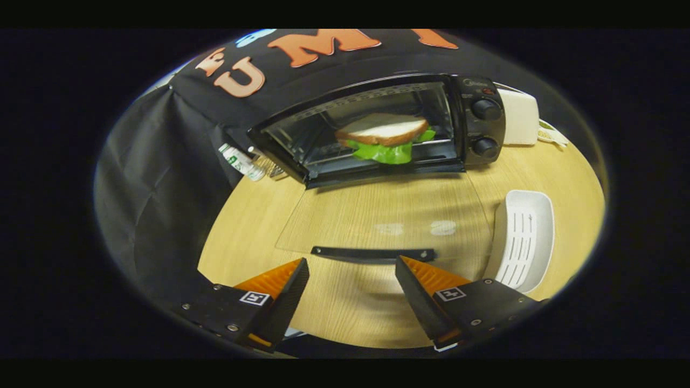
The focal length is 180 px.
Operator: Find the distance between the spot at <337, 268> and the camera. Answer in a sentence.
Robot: The distance between the lens and the spot at <337, 268> is 260 mm.
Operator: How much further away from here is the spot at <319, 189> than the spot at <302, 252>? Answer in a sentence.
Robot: From the camera, the spot at <319, 189> is more distant than the spot at <302, 252> by 60 mm.
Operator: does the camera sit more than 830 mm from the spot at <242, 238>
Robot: No
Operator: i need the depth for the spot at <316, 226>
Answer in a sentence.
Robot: Seen from the camera, the spot at <316, 226> lies at a depth of 323 mm.
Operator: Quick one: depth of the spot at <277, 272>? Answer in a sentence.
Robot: Judging by eye, the spot at <277, 272> is 113 mm from the camera.
